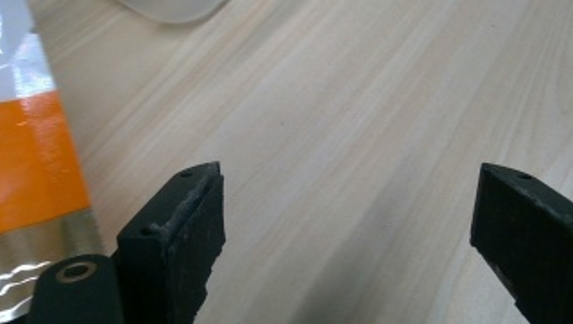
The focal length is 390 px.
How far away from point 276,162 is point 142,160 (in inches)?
2.04

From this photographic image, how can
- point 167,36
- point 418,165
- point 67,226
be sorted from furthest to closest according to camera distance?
point 167,36, point 418,165, point 67,226

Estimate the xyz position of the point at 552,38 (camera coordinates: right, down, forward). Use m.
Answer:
(0.135, -0.063, 0.186)

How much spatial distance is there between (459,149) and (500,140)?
0.020 meters

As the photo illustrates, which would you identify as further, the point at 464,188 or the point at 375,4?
the point at 375,4

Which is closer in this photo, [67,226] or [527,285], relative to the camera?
[527,285]

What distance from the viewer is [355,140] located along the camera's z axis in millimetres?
159

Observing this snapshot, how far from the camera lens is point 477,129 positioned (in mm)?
161

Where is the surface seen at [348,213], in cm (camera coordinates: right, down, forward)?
(2.4, 2.0, 14.5)

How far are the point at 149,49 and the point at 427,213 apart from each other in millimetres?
139

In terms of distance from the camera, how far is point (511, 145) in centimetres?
15.8

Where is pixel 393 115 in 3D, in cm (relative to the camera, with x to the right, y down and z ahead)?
(4.6, -2.0, 16.4)

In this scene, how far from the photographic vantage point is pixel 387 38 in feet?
0.603

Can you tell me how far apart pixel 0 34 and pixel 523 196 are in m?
0.147

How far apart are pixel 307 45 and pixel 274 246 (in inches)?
3.75

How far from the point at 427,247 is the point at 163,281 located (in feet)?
0.335

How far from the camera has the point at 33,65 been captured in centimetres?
11.8

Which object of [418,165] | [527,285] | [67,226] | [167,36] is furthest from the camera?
[167,36]

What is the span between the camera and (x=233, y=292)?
13.3 centimetres

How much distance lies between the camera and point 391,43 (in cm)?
18.2

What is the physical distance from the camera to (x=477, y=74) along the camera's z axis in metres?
0.175

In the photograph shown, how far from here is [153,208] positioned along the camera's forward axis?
0.077m

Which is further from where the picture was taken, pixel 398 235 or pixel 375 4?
pixel 375 4
